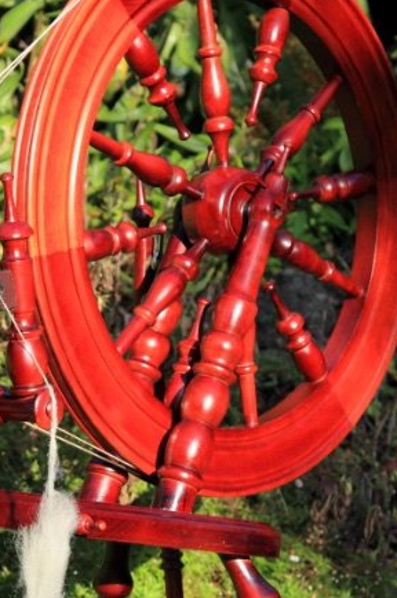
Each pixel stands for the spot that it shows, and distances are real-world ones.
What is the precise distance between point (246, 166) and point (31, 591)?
2869mm

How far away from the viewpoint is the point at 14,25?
5022 millimetres

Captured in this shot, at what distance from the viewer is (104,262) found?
4.67m

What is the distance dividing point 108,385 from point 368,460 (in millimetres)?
2075

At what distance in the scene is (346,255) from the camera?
5.06m

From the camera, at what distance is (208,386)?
2.66 metres

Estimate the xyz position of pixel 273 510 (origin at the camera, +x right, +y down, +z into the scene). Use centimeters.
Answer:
(20, 56, 437)

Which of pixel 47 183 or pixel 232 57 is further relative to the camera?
pixel 232 57

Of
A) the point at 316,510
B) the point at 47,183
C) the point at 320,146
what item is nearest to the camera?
the point at 47,183

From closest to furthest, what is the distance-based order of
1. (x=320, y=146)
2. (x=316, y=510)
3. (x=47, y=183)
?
(x=47, y=183)
(x=316, y=510)
(x=320, y=146)

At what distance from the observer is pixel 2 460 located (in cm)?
408

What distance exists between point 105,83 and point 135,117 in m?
2.38

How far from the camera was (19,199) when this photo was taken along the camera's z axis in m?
2.49

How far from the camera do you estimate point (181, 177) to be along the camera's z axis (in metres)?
2.81

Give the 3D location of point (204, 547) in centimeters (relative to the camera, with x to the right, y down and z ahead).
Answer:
(1, 38, 250)

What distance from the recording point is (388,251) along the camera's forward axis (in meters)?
3.01

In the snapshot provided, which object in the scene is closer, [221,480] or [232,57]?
[221,480]

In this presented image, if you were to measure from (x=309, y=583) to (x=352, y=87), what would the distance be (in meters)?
1.64

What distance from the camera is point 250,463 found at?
2.78 meters

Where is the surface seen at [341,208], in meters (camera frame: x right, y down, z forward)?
(0.43, -0.27, 5.13)

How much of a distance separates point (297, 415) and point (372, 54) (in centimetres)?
64

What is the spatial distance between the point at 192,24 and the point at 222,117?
91.6 inches
